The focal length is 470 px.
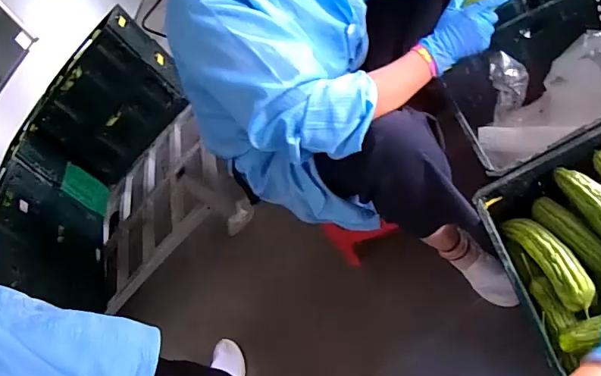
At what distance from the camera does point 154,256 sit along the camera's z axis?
1.74m

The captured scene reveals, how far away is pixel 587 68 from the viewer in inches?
38.71

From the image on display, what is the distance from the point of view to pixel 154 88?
221.0 cm

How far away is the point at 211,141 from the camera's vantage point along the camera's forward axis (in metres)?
0.95

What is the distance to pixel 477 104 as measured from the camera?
3.629 ft

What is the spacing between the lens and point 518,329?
0.89 meters

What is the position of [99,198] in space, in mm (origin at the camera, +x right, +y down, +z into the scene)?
(-1088, 26, 2320)

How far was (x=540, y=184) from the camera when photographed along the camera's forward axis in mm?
762

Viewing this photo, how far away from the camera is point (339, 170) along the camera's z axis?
2.370 feet

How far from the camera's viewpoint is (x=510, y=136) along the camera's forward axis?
1.01 metres

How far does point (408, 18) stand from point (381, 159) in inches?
17.16

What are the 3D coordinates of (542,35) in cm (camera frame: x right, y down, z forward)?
(55.3, -38.7, 97.9)

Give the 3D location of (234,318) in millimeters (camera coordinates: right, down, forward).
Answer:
(-243, 426, 1549)
